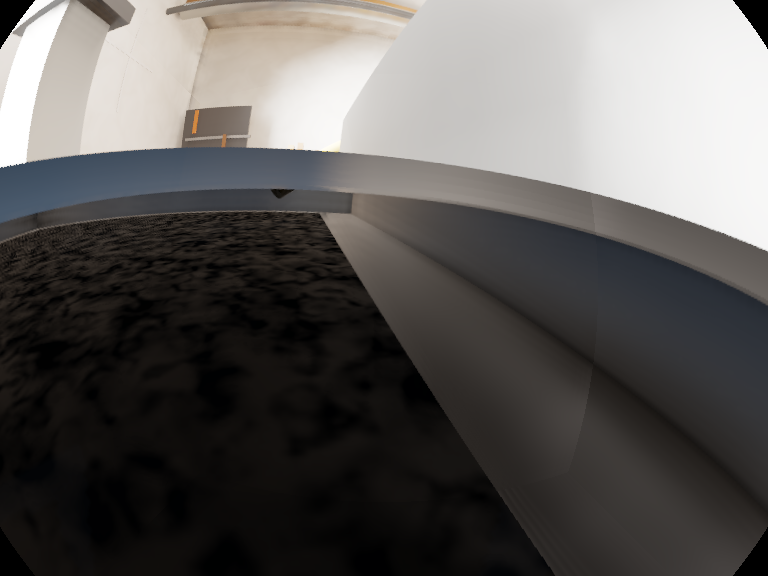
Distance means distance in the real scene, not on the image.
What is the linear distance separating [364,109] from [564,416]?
680 mm

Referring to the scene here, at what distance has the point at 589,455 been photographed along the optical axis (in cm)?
9.0

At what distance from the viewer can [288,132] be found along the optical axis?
11.644 ft

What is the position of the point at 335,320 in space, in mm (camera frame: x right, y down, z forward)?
(-38, 25, 211)

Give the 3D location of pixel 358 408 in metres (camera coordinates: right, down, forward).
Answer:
(-0.012, 0.059, 0.124)

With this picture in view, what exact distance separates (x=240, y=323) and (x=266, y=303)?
0.04 meters

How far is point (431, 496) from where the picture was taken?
8.0 centimetres

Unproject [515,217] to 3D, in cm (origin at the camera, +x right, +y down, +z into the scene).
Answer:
(14.5, -7.7, 26.9)

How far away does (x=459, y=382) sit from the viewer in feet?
0.49

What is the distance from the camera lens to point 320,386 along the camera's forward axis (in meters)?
0.14

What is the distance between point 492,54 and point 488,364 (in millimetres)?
229

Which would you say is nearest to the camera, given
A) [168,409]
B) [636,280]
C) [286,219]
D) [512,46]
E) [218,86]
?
[168,409]

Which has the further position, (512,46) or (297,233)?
(297,233)

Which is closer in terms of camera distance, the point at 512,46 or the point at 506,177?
the point at 506,177

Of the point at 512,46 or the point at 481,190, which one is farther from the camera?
the point at 512,46

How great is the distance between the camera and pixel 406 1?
7.262 ft

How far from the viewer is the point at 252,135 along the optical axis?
11.149 ft

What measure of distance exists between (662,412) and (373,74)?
717mm

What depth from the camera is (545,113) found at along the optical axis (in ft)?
0.36

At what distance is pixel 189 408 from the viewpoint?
0.10 m

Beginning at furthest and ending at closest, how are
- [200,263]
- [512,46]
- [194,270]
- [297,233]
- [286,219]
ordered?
[286,219] > [297,233] > [200,263] > [194,270] > [512,46]

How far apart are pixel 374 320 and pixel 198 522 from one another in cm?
18.4

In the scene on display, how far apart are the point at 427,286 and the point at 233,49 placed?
514.8 cm
